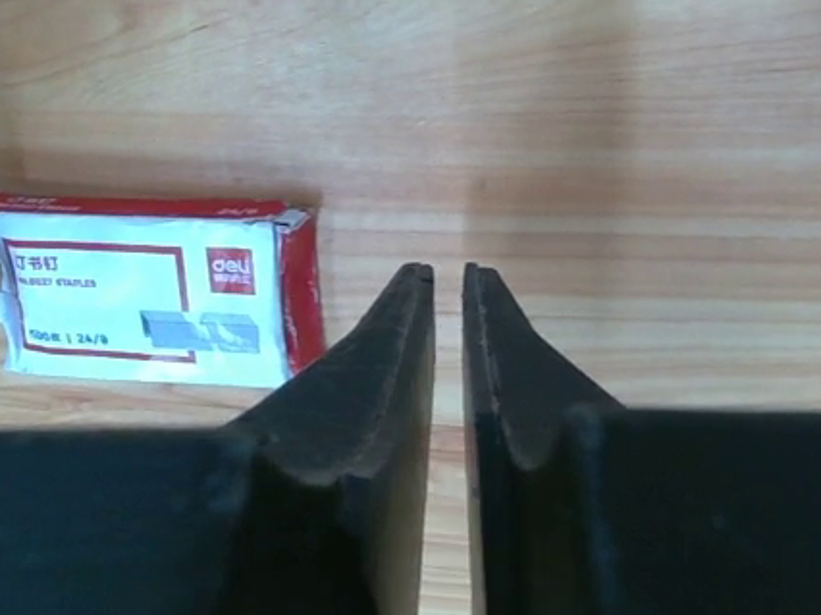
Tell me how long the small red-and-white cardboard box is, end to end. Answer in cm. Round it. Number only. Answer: 7
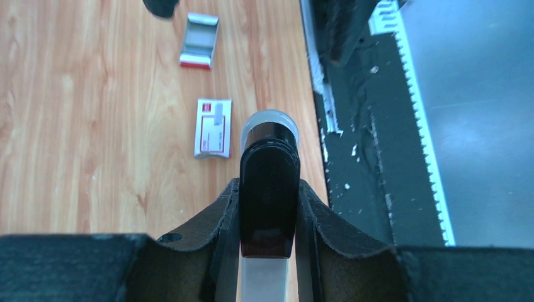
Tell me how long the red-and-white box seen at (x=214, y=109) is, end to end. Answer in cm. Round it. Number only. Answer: 7
